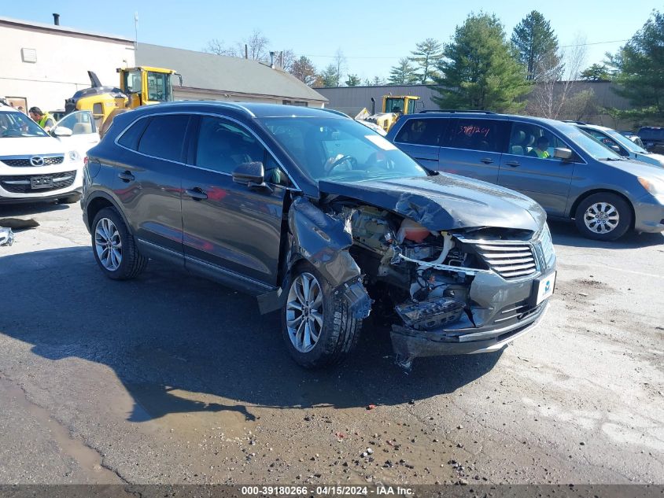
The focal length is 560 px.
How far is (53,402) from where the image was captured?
3764 millimetres

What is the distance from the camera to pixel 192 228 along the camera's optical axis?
513 cm

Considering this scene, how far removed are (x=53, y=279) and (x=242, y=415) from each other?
3763 mm

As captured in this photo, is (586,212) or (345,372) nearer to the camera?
(345,372)

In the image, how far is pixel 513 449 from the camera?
3.31 metres

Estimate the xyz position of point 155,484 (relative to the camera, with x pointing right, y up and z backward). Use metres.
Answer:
(-0.94, -1.25, -2.95)

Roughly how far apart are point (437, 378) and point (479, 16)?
4624 cm

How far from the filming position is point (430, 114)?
10.8 meters

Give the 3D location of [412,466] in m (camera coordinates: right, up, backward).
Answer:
(0.45, -1.22, -3.14)

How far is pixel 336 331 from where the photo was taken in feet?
12.8

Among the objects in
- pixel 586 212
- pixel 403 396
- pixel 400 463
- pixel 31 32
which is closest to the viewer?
pixel 400 463

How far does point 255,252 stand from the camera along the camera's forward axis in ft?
15.1

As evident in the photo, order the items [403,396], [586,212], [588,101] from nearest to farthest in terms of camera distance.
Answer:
1. [403,396]
2. [586,212]
3. [588,101]

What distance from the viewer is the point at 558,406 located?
382 cm

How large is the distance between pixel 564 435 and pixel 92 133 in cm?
1282

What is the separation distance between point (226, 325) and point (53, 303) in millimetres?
1883

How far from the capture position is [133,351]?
4518 mm

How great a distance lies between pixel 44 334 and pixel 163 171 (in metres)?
1.80

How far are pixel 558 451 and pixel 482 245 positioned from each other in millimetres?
1335

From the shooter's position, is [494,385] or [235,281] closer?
[494,385]

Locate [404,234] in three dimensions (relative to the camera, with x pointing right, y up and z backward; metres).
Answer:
(0.51, 0.10, -3.90)

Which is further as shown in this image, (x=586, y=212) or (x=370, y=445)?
(x=586, y=212)

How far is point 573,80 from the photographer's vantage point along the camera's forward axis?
135ft
